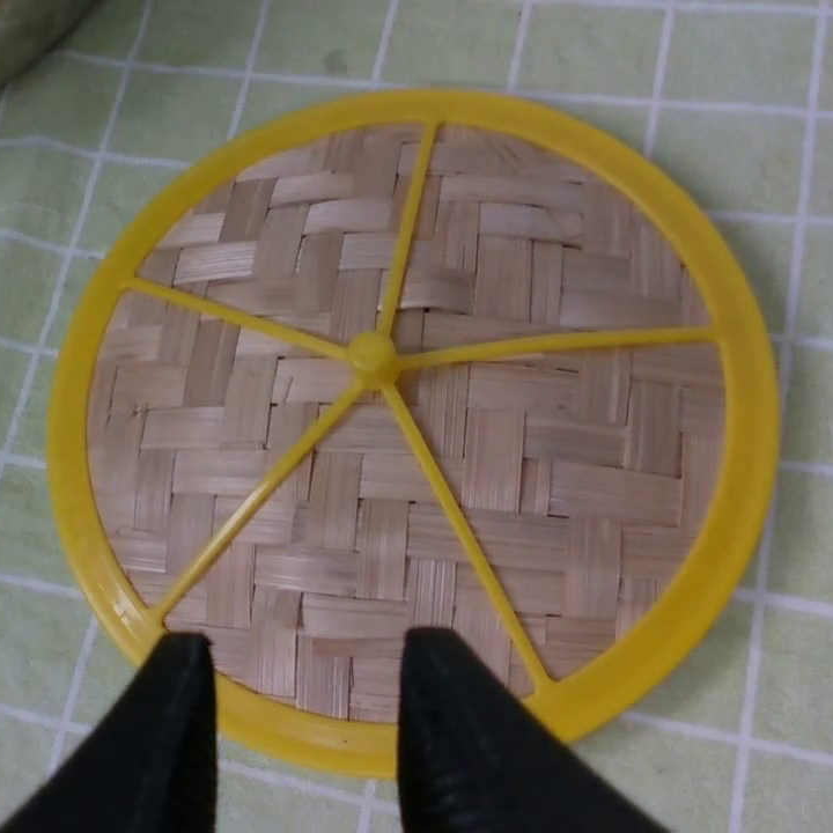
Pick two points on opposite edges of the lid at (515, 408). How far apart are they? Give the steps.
Actual size ≈ 22.0 cm
Endpoints: (52, 498), (773, 358)
Size in the image = √((773 - 52)² + (498 - 358)²) = 734 px
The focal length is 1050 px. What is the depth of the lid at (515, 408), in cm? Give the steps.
Distance from the camera = focal length · actual size / size in the image = 1050 · 22.0 / 734 = 31.5 cm
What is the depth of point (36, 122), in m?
0.408
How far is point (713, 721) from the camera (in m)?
0.288
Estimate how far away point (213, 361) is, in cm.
32.8
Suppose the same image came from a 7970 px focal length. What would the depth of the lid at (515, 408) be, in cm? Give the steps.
Distance from the camera = focal length · actual size / size in the image = 7970 · 22.0 / 734 = 238.9 cm
